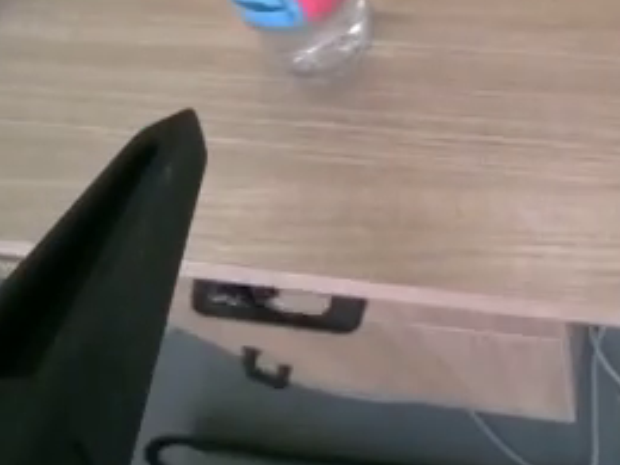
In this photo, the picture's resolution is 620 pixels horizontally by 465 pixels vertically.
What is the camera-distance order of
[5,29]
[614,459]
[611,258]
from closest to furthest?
[611,258]
[5,29]
[614,459]

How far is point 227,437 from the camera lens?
1049mm

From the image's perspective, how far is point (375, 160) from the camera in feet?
1.275

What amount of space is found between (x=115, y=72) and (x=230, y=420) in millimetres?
687

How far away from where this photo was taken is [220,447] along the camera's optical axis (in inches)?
41.23

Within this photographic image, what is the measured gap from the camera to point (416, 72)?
40.0 centimetres

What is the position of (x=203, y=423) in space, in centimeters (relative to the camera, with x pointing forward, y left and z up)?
(106.6, 13.0, -24.4)

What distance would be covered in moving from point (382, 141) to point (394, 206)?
0.036 m

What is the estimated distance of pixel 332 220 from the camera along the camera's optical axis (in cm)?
38.4

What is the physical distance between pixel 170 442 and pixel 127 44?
2.344 feet

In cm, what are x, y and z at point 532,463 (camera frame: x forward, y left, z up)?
(93.2, -27.0, -27.9)

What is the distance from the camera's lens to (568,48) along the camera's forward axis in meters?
0.381

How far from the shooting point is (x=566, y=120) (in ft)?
1.207

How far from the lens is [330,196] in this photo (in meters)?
0.388

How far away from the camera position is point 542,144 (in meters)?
0.367

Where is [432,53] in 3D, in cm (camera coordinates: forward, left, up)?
(40.2, -6.5, 9.4)

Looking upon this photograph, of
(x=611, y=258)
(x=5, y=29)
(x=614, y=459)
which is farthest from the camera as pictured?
(x=614, y=459)

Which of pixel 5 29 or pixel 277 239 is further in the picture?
pixel 5 29

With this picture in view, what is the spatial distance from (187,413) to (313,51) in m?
0.777

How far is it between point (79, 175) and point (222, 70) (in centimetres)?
9.3

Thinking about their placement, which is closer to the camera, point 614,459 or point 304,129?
point 304,129

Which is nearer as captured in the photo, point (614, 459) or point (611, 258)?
point (611, 258)

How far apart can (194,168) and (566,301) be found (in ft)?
0.826
